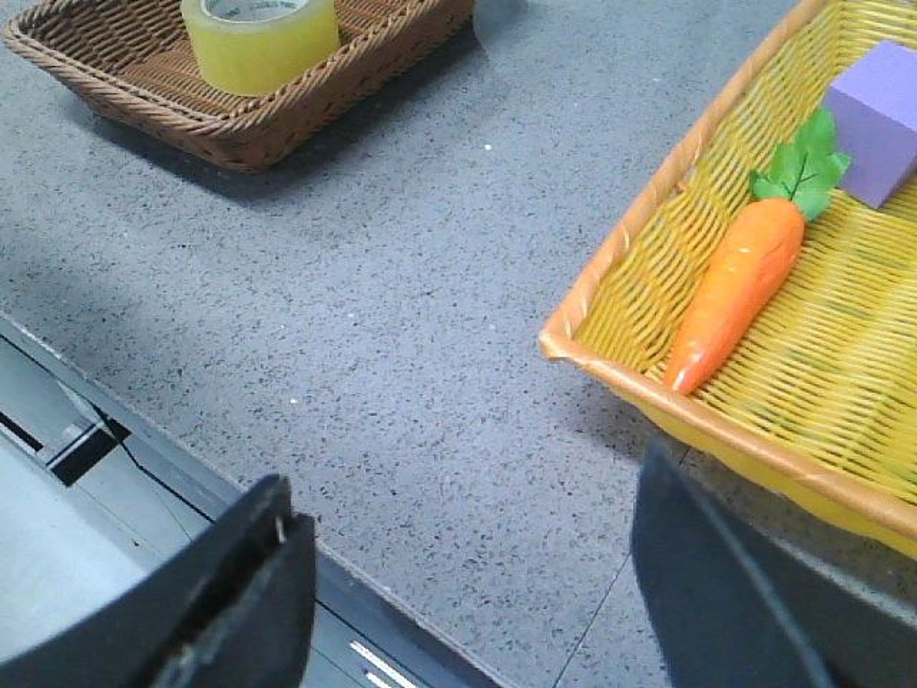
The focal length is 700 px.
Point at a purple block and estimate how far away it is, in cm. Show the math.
Location: (870, 101)
Edge pixels: (869, 53), (869, 204)
Apparent size = 204 − 53 = 151 px
Actual size ≈ 8.6 cm
Depth = focal length × actual size ÷ apparent size = 700 × 8.6 ÷ 151 = 39.9 cm
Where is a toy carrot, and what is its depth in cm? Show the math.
Location: (752, 261)
Edge pixels: (725, 235), (788, 271)
Apparent size = √((788 − 725)² + (271 − 235)²) = 73 px
Actual size ≈ 3.6 cm
Depth = focal length × actual size ÷ apparent size = 700 × 3.6 ÷ 73 = 34.5 cm
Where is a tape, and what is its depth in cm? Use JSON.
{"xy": [252, 46], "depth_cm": 49.5}
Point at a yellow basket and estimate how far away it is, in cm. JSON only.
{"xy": [810, 409], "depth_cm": 34.1}
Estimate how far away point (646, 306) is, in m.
0.348
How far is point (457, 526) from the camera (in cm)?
31.6
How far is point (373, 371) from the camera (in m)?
0.374
